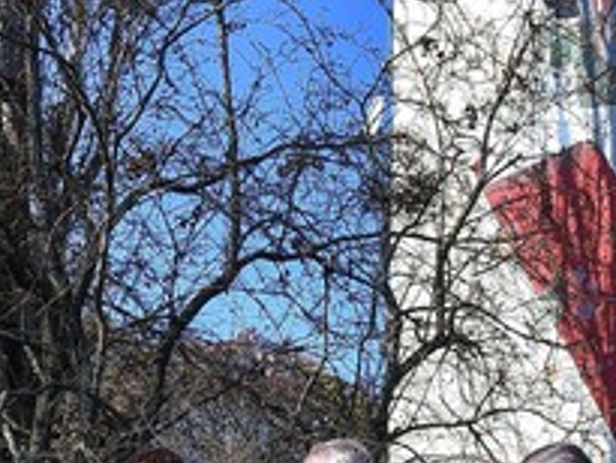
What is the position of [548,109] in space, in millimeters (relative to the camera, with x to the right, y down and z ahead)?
(2812, -1418, 18393)

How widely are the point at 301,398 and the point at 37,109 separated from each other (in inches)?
119

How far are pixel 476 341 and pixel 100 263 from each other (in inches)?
221

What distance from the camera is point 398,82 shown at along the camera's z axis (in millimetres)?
14077

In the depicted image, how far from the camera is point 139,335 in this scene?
32.5ft

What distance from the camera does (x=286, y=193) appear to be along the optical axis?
990 cm

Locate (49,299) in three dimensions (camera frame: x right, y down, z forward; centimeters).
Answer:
(-150, 40, 944)

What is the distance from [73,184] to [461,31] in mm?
8191

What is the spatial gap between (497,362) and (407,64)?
9.44 feet

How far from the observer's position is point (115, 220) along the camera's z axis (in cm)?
920

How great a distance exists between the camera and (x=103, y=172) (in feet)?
31.7

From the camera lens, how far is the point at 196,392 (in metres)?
10.5

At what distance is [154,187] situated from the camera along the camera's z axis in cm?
932

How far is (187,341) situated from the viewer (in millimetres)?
10385

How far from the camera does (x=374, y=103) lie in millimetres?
11238

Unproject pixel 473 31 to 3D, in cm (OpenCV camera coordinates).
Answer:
(171, -204, 1627)
